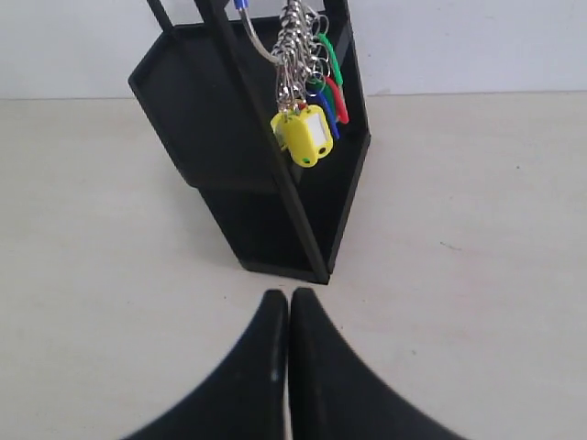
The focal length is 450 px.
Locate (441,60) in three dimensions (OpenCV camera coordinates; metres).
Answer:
(0.190, -0.180, 0.580)

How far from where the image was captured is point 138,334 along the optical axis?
0.52m

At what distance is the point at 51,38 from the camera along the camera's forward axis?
0.77 meters

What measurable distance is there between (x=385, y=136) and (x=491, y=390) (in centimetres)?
33.6

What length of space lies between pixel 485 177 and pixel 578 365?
8.60 inches

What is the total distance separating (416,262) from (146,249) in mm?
344

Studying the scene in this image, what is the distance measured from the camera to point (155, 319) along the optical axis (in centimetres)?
52.3

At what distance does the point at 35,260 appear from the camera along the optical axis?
25.17 inches

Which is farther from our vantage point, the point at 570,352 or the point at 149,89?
the point at 149,89

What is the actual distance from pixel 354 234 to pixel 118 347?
0.29 meters

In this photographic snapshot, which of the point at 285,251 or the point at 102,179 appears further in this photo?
the point at 102,179

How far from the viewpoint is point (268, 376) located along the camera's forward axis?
0.250 ft

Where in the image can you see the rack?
[248, 137]

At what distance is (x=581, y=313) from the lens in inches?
16.03

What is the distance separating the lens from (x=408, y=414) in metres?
0.07

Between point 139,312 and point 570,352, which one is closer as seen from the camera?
point 570,352

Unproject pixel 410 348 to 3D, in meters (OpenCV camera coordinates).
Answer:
(0.111, 0.139, 0.427)

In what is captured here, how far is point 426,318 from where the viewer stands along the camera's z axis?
1.447 feet
